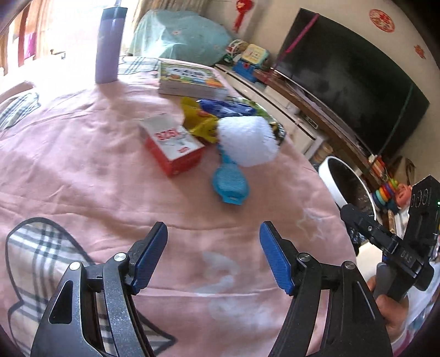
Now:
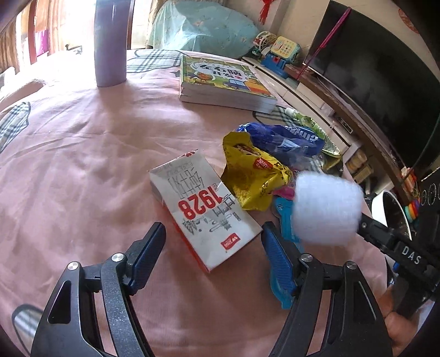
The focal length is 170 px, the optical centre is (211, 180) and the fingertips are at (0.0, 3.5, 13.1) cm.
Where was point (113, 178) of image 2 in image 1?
[113, 131]
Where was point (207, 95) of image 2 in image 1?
[176, 89]
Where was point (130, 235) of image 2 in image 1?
[123, 158]
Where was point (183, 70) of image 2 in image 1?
[160, 73]
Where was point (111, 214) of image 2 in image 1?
[111, 148]
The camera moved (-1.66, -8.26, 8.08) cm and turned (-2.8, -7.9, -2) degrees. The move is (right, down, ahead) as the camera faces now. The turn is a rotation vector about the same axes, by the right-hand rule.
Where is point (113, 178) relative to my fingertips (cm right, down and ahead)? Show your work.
Match in image 1: (113, 131)
Lens distortion: too large to triangulate
Depth by eye ≈ 13.8 cm
Right of the camera ≈ -9.1 cm
Down from the camera ≈ -0.2 cm
Offset = (right, down, depth) − fingertips = (-9.1, -0.2, 13.8) − (0.0, 3.5, 13.1) = (-9.1, -3.7, 0.7) cm
Would the fingertips close on that exact spot? no
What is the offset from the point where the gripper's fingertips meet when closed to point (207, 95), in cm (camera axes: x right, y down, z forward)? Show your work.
Match in image 1: (176, 89)
Lens distortion: too large to triangulate
Depth by eye ≈ 22.6 cm
Right of the camera ≈ -0.6 cm
Down from the camera ≈ -12.4 cm
Offset = (right, down, depth) − fingertips = (-0.6, -12.4, 22.6) − (0.0, 3.5, 13.1) = (-0.6, -15.9, 9.5) cm
Would the fingertips close on that exact spot? no
